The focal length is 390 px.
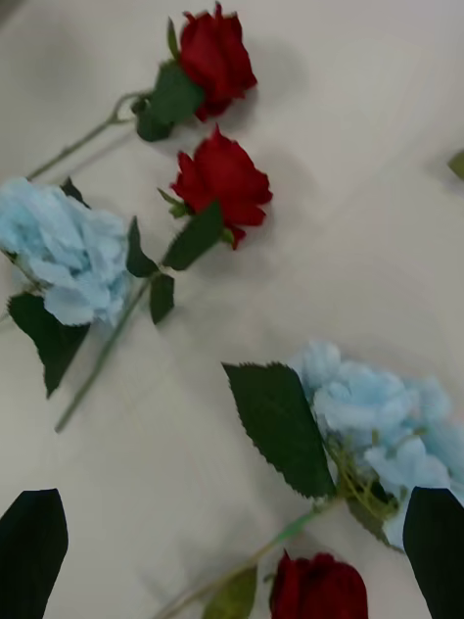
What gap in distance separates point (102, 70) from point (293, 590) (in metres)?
0.508

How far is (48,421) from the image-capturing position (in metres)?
0.369

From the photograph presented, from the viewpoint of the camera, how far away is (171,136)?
0.381 m

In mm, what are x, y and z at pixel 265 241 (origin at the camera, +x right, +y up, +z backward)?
(30, 61, -347)

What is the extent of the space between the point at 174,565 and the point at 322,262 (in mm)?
291

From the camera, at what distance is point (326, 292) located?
33.0 centimetres

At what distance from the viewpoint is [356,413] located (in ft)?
0.765

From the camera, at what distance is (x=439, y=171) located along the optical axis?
0.323 meters

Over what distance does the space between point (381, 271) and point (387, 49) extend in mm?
205

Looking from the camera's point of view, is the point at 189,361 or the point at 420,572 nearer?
the point at 420,572

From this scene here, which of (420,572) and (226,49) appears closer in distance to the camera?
(420,572)

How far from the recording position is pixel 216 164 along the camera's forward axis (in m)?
0.293

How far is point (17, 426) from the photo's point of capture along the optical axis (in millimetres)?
376

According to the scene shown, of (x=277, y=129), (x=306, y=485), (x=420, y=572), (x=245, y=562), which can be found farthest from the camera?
(x=277, y=129)

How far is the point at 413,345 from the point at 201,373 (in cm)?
17.9

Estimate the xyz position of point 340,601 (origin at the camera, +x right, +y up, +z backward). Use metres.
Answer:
(0.072, -0.196, -0.255)

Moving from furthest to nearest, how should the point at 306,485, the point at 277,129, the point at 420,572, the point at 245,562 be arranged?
the point at 277,129 → the point at 245,562 → the point at 306,485 → the point at 420,572

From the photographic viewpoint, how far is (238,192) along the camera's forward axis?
11.70 inches

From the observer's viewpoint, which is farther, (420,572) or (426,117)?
(426,117)

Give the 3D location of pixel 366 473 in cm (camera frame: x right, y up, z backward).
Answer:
(8.7, -10.6, -24.8)

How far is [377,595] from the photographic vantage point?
293 mm

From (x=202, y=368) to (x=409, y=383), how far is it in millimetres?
172

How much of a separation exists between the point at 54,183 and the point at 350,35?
32.5 centimetres
